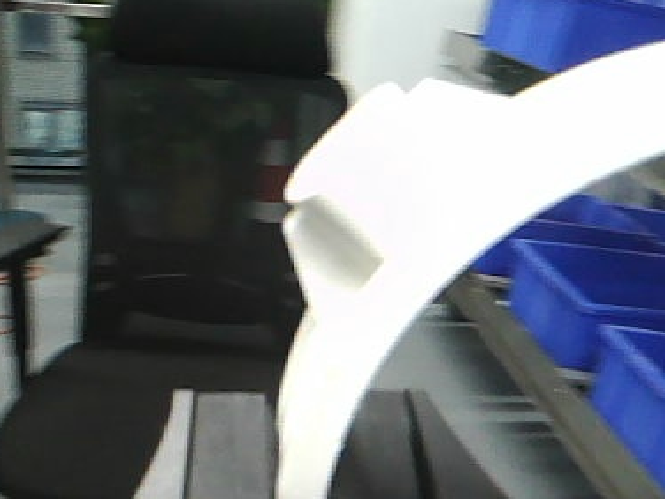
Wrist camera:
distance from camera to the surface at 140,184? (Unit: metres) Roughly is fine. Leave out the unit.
1.6
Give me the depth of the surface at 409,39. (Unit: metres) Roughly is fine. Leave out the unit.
2.5
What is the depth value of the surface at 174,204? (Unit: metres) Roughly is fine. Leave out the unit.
1.7
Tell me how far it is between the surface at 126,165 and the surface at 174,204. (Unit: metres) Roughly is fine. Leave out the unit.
0.1
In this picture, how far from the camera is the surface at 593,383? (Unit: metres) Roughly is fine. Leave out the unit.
1.7
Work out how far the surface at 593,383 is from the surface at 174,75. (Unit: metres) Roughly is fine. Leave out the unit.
1.0
